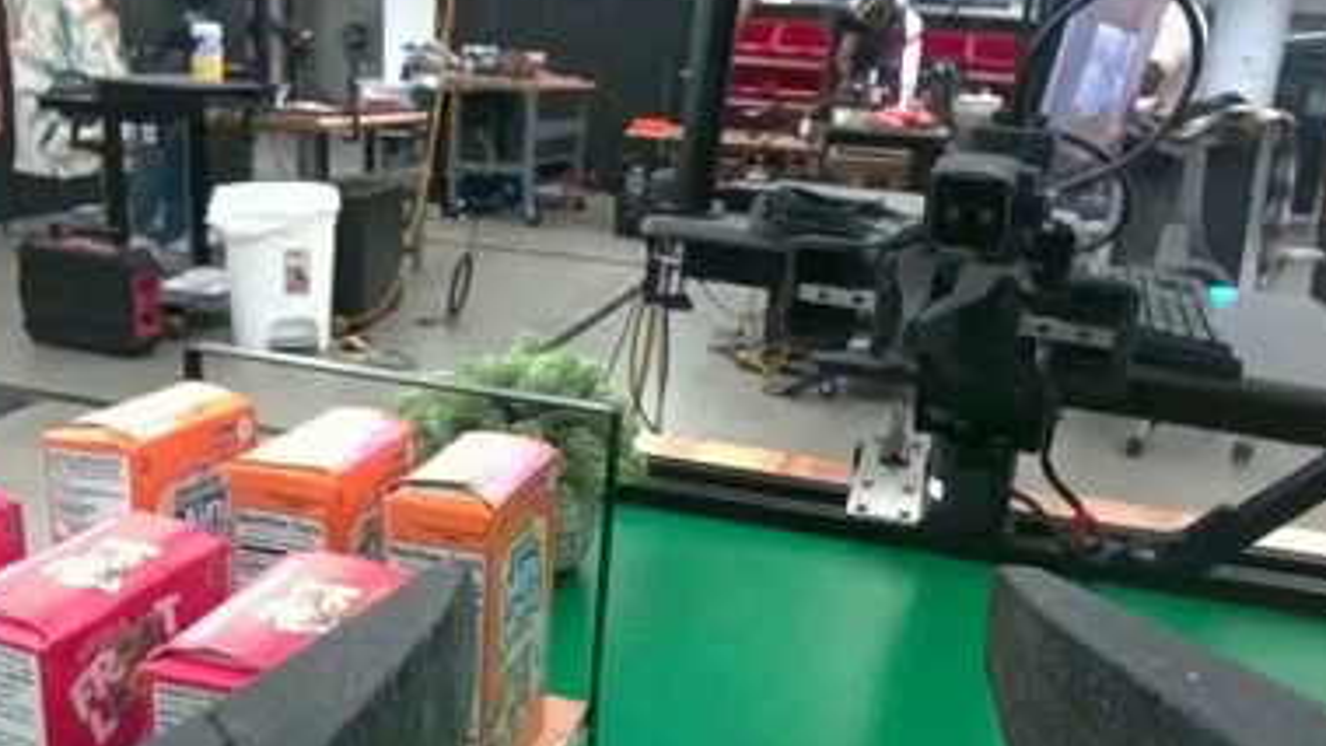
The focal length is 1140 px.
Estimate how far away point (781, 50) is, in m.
5.24
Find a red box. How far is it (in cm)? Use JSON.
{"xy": [43, 635], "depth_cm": 28.4}
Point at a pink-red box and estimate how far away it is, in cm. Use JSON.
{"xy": [316, 586], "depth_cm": 30.5}
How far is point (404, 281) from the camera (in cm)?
494.3
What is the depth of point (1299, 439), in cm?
108.0
